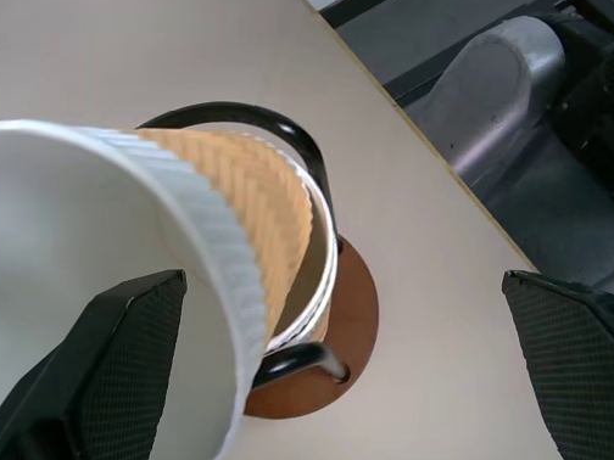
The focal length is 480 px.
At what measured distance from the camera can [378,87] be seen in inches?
11.81

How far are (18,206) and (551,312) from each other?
0.12m

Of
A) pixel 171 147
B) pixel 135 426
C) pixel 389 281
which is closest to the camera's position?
pixel 135 426

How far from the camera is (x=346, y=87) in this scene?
0.987 ft

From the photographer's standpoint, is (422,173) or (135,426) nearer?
(135,426)

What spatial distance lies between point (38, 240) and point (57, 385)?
0.225ft

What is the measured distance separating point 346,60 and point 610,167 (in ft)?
0.74

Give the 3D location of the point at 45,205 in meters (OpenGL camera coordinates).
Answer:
(-0.062, 0.006, -0.111)

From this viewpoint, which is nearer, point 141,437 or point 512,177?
point 141,437

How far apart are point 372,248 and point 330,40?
0.14 m

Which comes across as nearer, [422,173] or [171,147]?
[171,147]

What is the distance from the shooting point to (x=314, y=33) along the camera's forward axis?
12.40 inches

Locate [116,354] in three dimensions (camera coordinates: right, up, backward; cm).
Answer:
(-2.7, -1.8, -6.6)

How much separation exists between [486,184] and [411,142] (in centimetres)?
20.2

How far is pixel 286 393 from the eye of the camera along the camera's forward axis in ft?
0.78

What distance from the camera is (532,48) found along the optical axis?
1.224ft

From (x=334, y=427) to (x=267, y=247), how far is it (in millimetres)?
156

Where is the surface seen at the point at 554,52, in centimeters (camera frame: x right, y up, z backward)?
(18.9, 13.5, -37.3)

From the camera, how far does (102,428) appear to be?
0.06 m

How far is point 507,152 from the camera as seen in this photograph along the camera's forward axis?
0.43 meters

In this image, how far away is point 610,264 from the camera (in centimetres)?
39.3

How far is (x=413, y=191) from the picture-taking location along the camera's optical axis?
0.27m

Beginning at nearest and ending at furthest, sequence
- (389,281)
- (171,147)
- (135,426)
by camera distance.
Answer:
(135,426)
(171,147)
(389,281)
